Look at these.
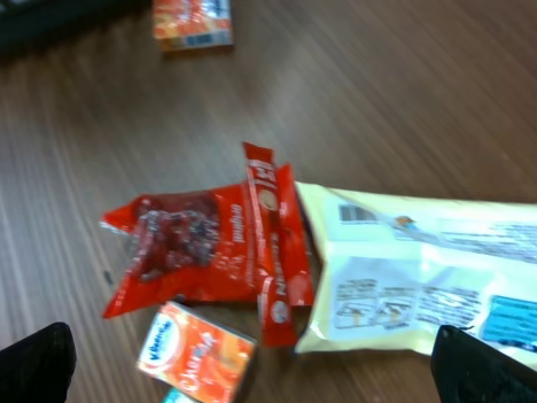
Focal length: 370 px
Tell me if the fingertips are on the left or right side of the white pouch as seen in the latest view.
Left
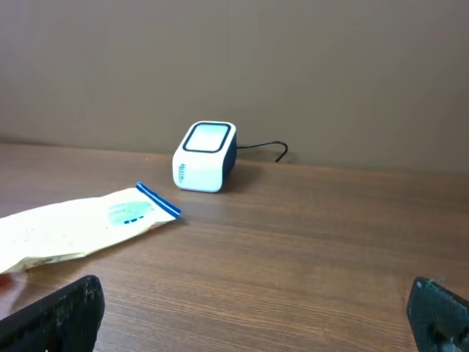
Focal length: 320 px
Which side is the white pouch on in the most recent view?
Left
